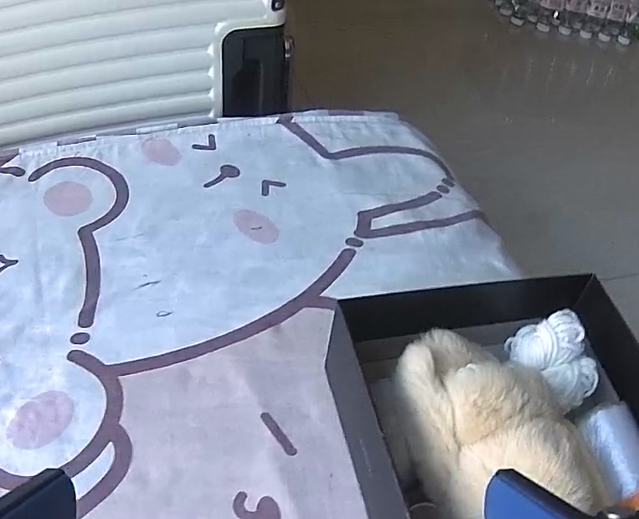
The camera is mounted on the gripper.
1. Any idea how far the table at (x=198, y=237) is from pixel (x=588, y=147)? Answer in a sentence.
The distance separating the table at (x=198, y=237) and pixel (x=588, y=147) is roughly 77.9 centimetres.
2. Please identify which of the black open box at (x=353, y=381) and pixel (x=588, y=147) is nearest the camera. Answer in a sentence.
For the black open box at (x=353, y=381) versus pixel (x=588, y=147), closer to the camera is the black open box at (x=353, y=381).
3. The white suitcase at (x=48, y=53) — depth? Answer in a sentence.
Looking through the camera, the white suitcase at (x=48, y=53) is about 52.2 centimetres away.
4. Could you estimate how far the table at (x=198, y=237) is from the camera? Answer in a sentence.
The estimated depth of the table at (x=198, y=237) from the camera is 50.8 centimetres.
5. What is the distance between the camera and pixel (x=589, y=392)? Answer in a sentence.
Measured from the camera, pixel (x=589, y=392) is 38.5 centimetres away.
